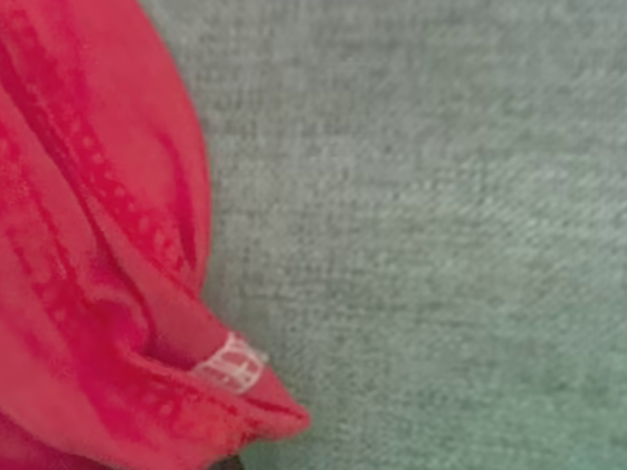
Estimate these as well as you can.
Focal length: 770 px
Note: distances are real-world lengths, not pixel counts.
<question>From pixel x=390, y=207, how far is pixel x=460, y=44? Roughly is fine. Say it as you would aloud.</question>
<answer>eighteen millimetres</answer>
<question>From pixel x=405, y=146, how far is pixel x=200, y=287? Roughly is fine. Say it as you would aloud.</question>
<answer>twenty-seven millimetres</answer>
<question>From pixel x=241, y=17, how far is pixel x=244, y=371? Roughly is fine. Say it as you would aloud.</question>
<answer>thirty-nine millimetres</answer>
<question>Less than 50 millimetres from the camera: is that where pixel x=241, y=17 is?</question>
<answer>no</answer>
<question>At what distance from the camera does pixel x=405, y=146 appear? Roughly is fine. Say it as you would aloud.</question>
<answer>eighty-eight millimetres</answer>
